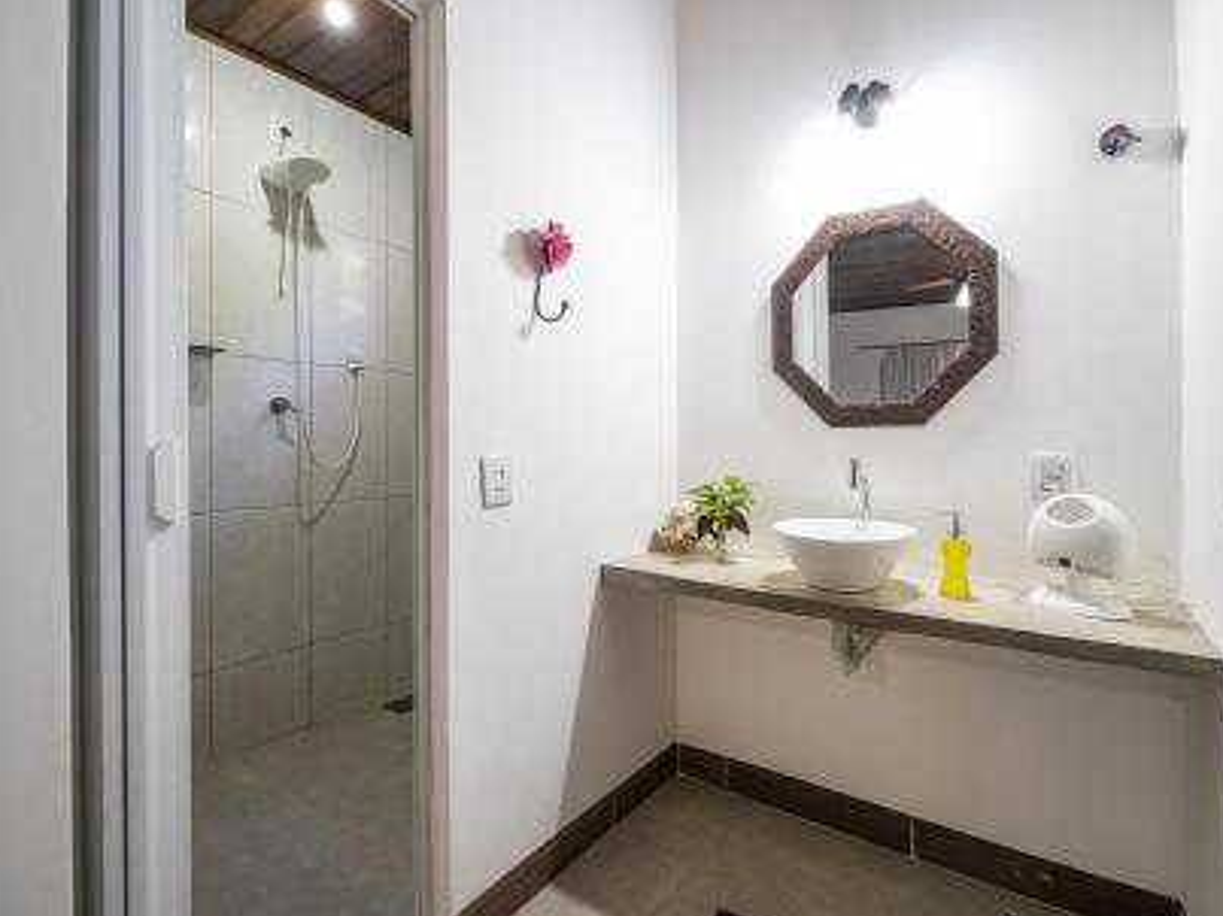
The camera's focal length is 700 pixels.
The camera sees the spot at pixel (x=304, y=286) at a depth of 2.1 metres.
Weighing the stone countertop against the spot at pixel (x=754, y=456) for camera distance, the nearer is the stone countertop.
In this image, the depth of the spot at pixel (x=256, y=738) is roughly 2.0 metres.
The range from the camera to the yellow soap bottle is 1.4 metres.
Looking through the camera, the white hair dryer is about 1.2 metres away.
